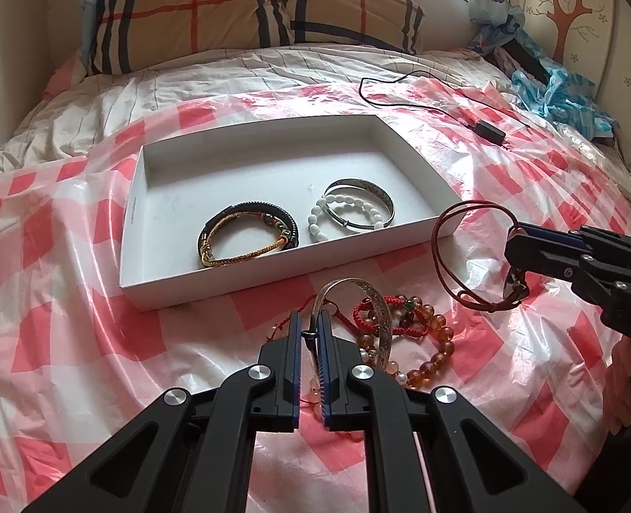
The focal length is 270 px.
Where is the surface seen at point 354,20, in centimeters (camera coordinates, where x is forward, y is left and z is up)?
(66.0, -14.5, 80.2)

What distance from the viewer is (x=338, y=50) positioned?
2.061 ft

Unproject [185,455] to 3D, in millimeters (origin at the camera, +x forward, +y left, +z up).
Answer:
(53, 34, -55)

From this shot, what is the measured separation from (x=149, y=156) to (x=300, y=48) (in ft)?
2.018

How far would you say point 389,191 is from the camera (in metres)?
0.276

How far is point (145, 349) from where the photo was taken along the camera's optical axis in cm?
14.8

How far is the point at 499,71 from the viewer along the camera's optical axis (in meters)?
0.784

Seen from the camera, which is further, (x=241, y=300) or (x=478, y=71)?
(x=478, y=71)

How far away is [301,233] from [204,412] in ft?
0.570

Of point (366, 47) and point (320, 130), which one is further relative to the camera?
point (366, 47)

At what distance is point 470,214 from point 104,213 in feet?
1.220

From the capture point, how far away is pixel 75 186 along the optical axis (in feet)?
0.642

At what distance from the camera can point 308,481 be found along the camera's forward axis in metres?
0.100

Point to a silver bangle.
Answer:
(379, 309)

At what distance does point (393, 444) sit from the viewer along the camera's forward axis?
5.1cm

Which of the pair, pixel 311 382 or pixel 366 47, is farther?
pixel 366 47

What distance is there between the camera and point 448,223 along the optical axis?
231 millimetres
